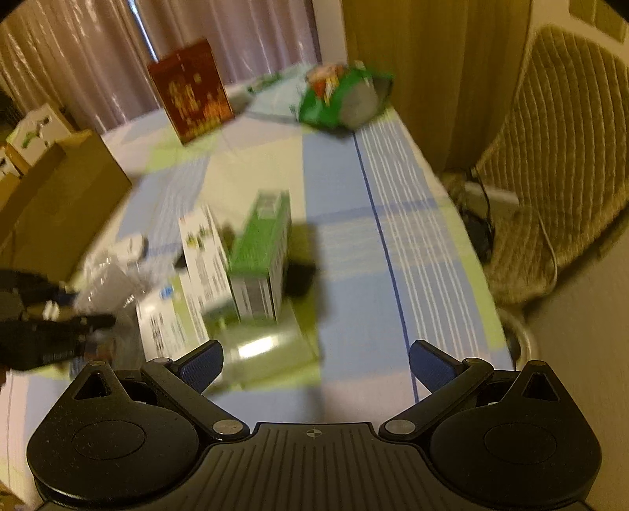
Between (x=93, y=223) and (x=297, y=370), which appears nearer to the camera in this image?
(x=297, y=370)

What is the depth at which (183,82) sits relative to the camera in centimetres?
36.0

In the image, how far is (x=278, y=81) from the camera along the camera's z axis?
17.54 inches

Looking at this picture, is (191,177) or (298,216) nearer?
(298,216)

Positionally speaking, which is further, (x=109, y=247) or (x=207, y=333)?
(x=109, y=247)

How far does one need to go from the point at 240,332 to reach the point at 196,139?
38.3 centimetres

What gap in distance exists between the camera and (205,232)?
0.911 feet

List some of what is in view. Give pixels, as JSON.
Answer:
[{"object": "wicker chair", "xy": [558, 165]}]

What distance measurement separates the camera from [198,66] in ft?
1.157

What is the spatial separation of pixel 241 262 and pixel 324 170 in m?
0.213

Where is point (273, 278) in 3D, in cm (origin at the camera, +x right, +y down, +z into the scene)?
(-2.9, 0.4, 21.1)

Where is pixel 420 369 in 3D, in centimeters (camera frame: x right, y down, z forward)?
(4.5, 4.0, 11.3)

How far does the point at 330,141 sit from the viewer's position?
388 millimetres

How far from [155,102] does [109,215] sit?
1.328 meters

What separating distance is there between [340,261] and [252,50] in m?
1.400

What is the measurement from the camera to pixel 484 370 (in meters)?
0.078

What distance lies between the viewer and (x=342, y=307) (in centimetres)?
26.4

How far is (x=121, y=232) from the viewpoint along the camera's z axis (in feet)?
1.206
